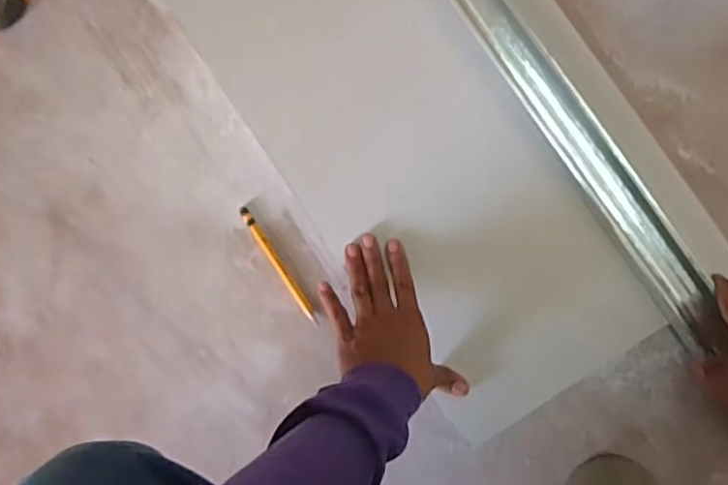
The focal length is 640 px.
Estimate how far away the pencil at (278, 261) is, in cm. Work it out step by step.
Edge pixels: (241, 208), (315, 321)
True size across the line of sight ≈ 13.8 cm
Apparent size = √((315 - 241)² + (321 - 208)²) = 135 px
Distance from the camera = focal length × true size / apparent size = 640 × 13.8 / 135 = 65.4 cm
